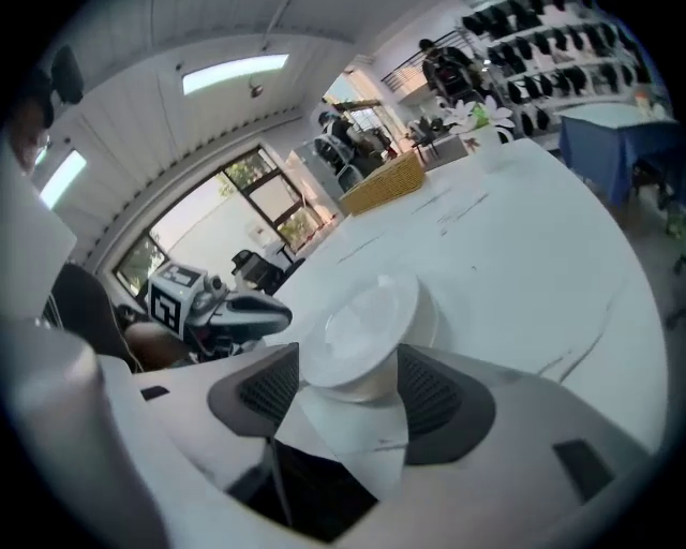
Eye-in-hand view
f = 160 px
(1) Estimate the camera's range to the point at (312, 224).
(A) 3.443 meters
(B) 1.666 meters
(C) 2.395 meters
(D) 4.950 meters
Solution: A
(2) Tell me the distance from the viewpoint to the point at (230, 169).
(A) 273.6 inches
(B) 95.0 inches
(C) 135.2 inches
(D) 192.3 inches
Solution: B
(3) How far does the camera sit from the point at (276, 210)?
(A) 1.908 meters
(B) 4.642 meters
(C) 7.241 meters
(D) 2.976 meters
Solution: D
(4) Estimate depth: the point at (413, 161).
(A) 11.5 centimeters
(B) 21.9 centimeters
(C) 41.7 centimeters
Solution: C
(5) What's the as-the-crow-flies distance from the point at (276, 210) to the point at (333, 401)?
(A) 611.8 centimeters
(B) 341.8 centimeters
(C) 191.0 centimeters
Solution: B
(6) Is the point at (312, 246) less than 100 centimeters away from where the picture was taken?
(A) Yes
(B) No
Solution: B
